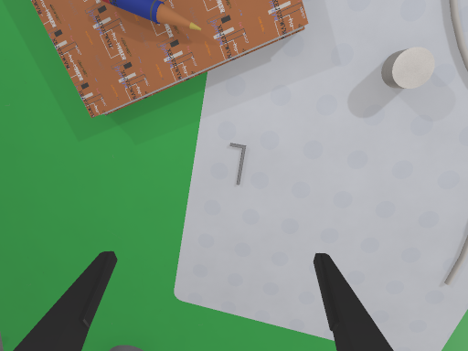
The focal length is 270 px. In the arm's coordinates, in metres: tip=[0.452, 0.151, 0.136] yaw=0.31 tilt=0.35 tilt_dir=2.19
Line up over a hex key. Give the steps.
Hex key: at (241, 160)
Spot straight below the gripper: (248, 151)
Offset right in the image ≈ -0.007 m
Offset up in the image ≈ -0.010 m
Image right, in the arm's axes = (cos(yaw), sin(yaw)) = (cos(0.31), sin(0.31)) = (0.952, 0.305)
Image up, in the arm's axes = (-sin(yaw), cos(yaw)) = (-0.305, 0.952)
Move = offset right · image right + offset up · image up = -0.007 · (0.952, 0.305) + (-0.010) · (-0.305, 0.952) = (-0.004, -0.012) m
New position = tip + move = (0.452, 0.151) + (-0.004, -0.012) = (0.448, 0.139) m
Length of the move = √((-0.004)² + (-0.012)²) = 0.013 m
Lined up before the move (within 0.02 m)? 0.013 < 0.02, so yes
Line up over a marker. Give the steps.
Marker: at (154, 12)
Spot straight below the gripper: (248, 151)
Offset right in the image ≈ -0.081 m
Offset up in the image ≈ 0.131 m
Image right, in the arm's axes = (cos(yaw), sin(yaw)) = (cos(0.31), sin(0.31)) = (0.952, 0.305)
Image up, in the arm's axes = (-sin(yaw), cos(yaw)) = (-0.305, 0.952)
Move = offset right · image right + offset up · image up = -0.081 · (0.952, 0.305) + 0.131 · (-0.305, 0.952) = (-0.117, 0.100) m
New position = tip + move = (0.452, 0.151) + (-0.117, 0.100) = (0.335, 0.251) m
Length of the move = √((-0.117)² + 0.100²) = 0.154 m
Lined up before the move (within 0.02 m)? 0.154 ≥ 0.02, so no
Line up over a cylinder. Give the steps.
Cylinder: at (408, 68)
Spot straight below the gripper: (248, 151)
Offset right in the image ≈ 0.142 m
Offset up in the image ≈ 0.086 m
Image right, in the arm's axes = (cos(yaw), sin(yaw)) = (cos(0.31), sin(0.31)) = (0.952, 0.305)
Image up, in the arm's axes = (-sin(yaw), cos(yaw)) = (-0.305, 0.952)
Move = offset right · image right + offset up · image up = 0.142 · (0.952, 0.305) + 0.086 · (-0.305, 0.952) = (0.109, 0.125) m
New position = tip + move = (0.452, 0.151) + (0.109, 0.125) = (0.561, 0.276) m
Length of the move = √(0.109² + 0.125²) = 0.166 m
Lined up before the move (within 0.02 m)? 0.166 ≥ 0.02, so no
